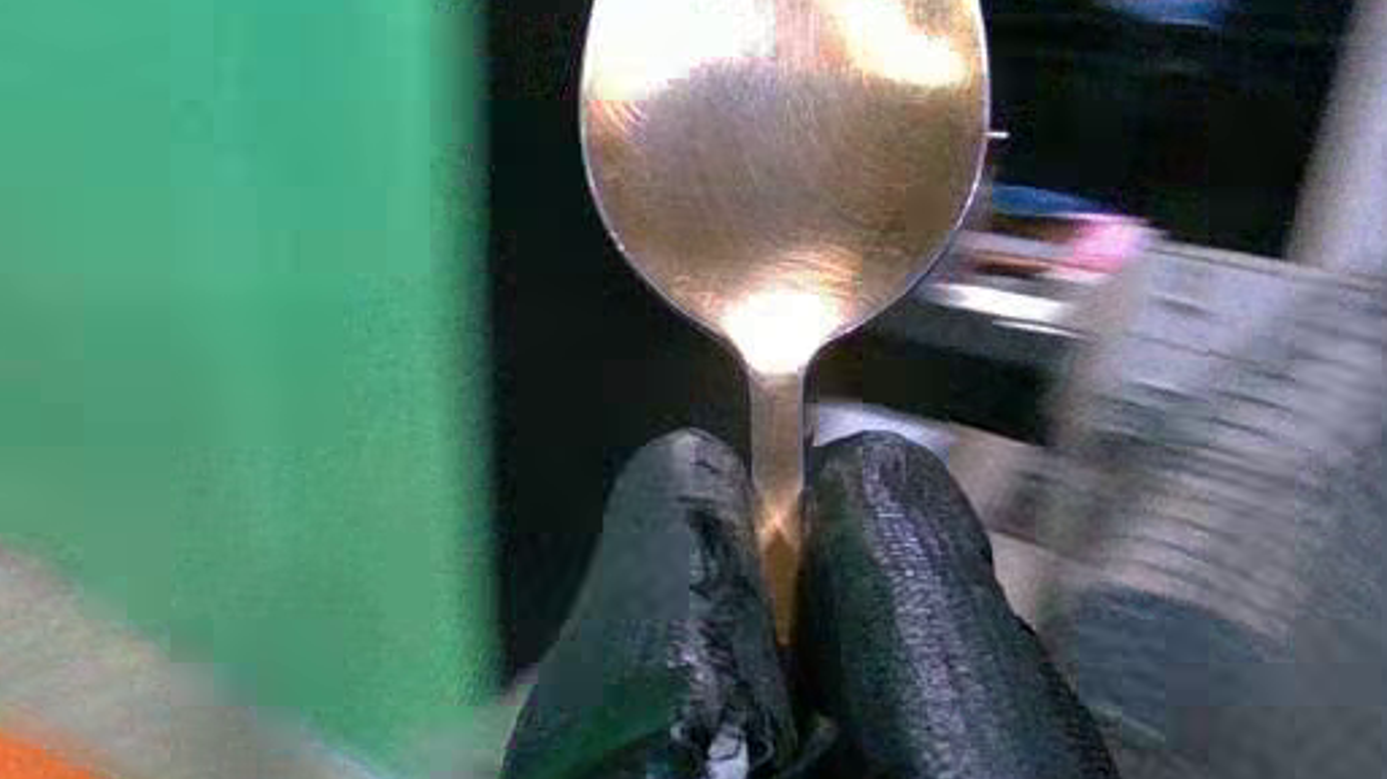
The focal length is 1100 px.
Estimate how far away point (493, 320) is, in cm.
23.1
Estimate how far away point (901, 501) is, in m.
0.081
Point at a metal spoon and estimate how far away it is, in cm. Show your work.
Location: (785, 120)
Edge pixels: (583, 113), (933, 258)
Size in pixels = √((933 − 583)² + (258 − 113)²) = 379 px
Actual size ≈ 4.1 cm
Depth = focal length × actual size / size in pixels = 1100 × 4.1 / 379 = 11.9 cm
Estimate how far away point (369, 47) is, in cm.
20.9
